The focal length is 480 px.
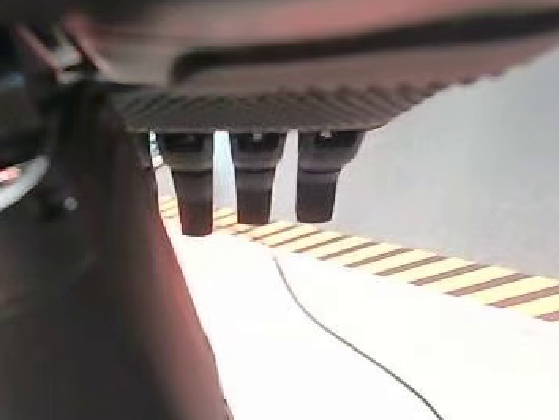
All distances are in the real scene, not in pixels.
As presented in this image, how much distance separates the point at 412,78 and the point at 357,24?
12 millimetres

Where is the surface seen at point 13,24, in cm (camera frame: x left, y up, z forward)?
(2.6, 1.8, 4.6)

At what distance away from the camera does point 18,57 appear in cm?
4.5

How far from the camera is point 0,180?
4.3 cm

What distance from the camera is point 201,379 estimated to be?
0.194ft

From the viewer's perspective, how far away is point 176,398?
0.053m

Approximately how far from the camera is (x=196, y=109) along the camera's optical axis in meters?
0.067

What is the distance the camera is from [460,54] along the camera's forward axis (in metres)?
0.058

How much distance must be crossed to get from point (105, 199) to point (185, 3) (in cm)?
2.0

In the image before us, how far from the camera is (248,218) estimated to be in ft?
0.566

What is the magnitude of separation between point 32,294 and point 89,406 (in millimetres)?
14

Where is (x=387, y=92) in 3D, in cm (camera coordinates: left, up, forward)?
(-1.3, 1.5, 6.6)

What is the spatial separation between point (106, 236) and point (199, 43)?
2.2 cm

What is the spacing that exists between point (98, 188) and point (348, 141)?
0.088m

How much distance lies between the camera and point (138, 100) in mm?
61

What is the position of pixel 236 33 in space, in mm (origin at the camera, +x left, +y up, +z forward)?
(5, 18, 51)

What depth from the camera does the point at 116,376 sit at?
0.047 meters
